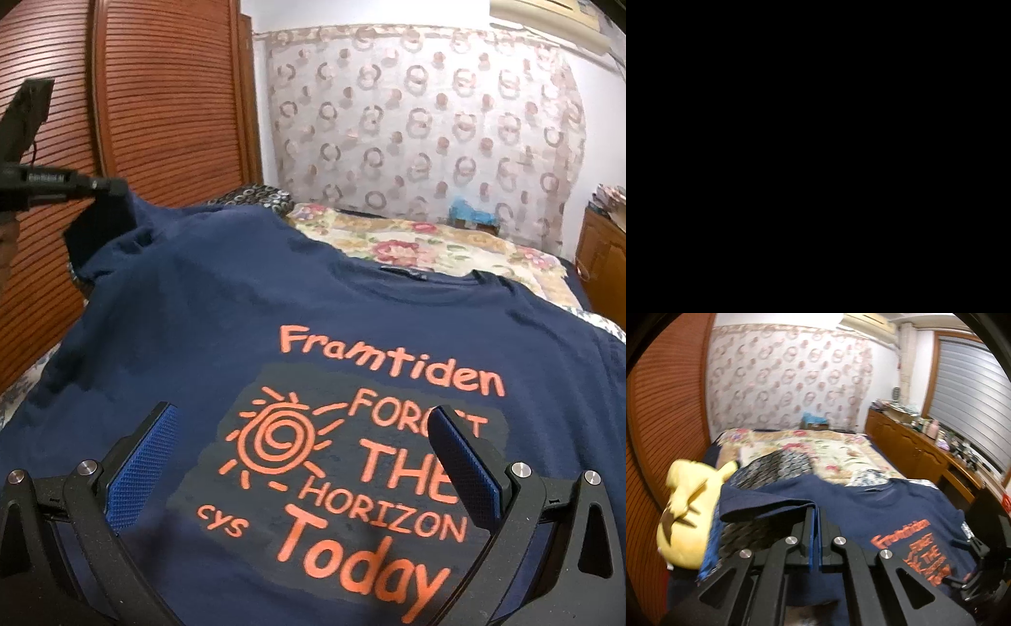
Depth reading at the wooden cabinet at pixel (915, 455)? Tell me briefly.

About 1.37 m.

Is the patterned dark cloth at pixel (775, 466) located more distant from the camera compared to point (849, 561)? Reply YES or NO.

YES

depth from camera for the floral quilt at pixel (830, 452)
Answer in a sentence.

I'd estimate 1.14 m.

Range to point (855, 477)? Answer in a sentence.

Point (855, 477) sits about 0.82 m away.

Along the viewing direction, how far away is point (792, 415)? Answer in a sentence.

It's roughly 1.90 m from the lens.

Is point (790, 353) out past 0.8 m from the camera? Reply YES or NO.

YES

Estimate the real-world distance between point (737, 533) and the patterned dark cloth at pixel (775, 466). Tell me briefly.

Around 0.15 m, point to point.

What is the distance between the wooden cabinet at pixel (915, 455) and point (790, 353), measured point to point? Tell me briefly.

Looks like 1.92 m.

